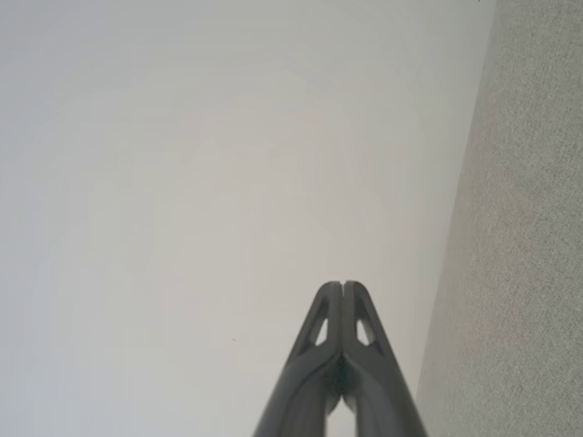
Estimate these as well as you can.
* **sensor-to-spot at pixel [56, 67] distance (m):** 0.531
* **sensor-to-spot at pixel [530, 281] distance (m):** 0.226
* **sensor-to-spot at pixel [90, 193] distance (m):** 0.601
